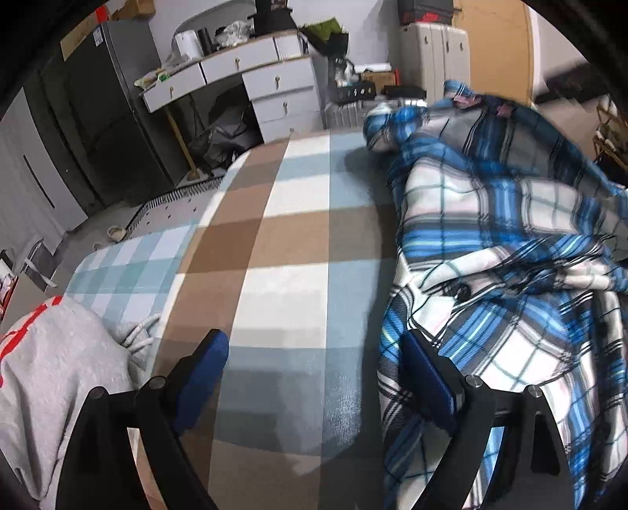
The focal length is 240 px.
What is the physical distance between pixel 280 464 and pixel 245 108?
1467 millimetres

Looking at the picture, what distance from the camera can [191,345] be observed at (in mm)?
143

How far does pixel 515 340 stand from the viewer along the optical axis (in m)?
0.091

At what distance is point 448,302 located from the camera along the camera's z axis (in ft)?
0.360

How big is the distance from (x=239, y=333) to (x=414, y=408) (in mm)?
109

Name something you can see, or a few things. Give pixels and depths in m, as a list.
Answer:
- blue plaid shirt (510, 243): 0.104 m
- checked bed (283, 235): 0.192 m

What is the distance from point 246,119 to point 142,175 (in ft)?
2.646

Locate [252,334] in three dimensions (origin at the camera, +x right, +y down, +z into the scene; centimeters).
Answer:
(-3.8, 4.0, 14.2)

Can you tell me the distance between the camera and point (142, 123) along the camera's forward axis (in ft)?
3.094

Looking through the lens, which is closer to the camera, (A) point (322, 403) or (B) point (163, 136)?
(A) point (322, 403)

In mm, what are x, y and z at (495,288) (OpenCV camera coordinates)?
(102, 11, 107)

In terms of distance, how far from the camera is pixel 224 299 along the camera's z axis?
163 mm

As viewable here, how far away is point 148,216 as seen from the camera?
1.224 m

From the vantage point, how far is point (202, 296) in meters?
0.168

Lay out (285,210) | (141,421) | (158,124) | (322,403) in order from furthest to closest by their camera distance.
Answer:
(158,124) > (285,210) > (322,403) > (141,421)

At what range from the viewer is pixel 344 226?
18.5 centimetres

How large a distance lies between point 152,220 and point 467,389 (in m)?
1.532

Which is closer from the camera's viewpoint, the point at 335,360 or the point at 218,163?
the point at 335,360
